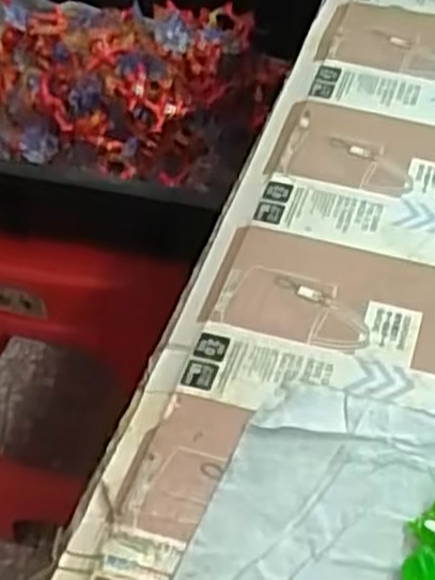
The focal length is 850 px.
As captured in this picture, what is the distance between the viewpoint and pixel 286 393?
0.334 metres

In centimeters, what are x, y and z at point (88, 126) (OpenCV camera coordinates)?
(-11.1, -14.1, 76.7)

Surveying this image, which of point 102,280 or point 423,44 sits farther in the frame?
point 102,280

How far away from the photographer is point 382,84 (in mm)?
458

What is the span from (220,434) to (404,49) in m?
0.264

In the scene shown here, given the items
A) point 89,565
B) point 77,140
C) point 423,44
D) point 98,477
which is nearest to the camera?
point 89,565

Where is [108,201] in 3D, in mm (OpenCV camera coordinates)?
(-83, -68, 679)

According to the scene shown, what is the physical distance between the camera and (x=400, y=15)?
49.2cm

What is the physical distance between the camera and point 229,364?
1.133ft

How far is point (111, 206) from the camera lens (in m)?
0.687

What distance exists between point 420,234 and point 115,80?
442 millimetres

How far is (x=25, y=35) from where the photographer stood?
0.839 meters

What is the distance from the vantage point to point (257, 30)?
0.832 metres

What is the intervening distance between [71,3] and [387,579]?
0.761m

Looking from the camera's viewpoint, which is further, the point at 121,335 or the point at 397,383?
the point at 121,335

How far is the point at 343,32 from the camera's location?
486mm

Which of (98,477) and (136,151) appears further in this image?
(136,151)

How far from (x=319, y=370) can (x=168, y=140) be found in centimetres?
48.7

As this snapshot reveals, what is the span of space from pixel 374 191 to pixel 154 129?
397mm

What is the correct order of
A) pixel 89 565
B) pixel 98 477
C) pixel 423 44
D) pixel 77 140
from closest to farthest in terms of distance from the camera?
pixel 89 565 < pixel 98 477 < pixel 423 44 < pixel 77 140

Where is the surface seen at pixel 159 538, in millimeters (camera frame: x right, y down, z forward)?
(-20, 88, 299)

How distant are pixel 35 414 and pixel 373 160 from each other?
3.260ft

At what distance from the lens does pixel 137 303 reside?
0.757 m
